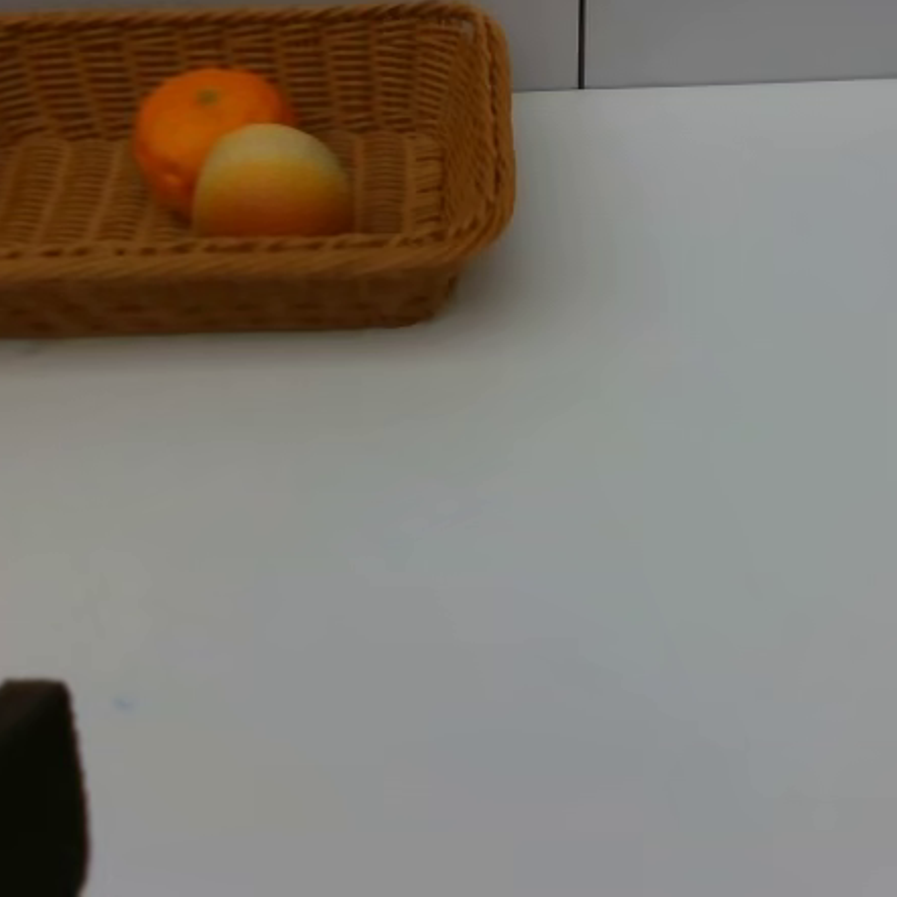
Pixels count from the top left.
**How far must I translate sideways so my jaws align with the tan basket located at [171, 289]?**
144 millimetres to the left.

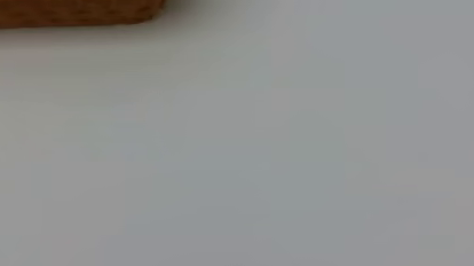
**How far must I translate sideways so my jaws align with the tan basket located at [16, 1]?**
136 millimetres to the left.

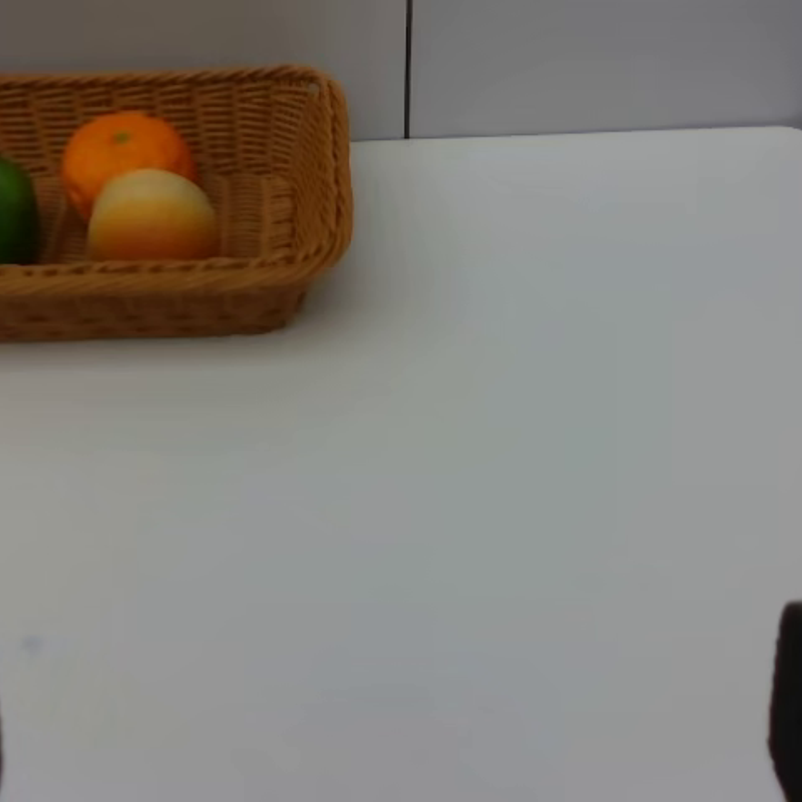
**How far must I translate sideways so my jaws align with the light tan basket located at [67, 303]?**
145 millimetres to the left.

